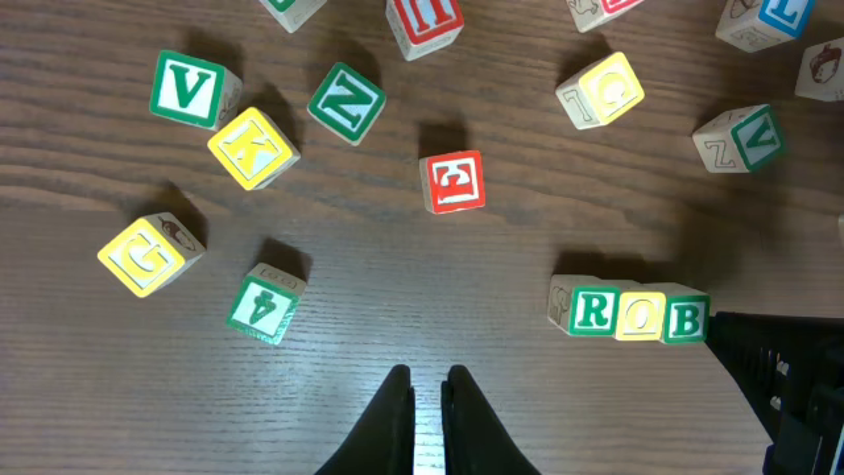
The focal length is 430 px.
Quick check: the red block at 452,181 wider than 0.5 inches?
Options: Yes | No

Yes

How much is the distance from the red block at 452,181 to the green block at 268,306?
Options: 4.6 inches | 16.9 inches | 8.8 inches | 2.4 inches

4.6 inches

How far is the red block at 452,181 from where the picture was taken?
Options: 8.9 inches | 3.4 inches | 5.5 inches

8.9 inches

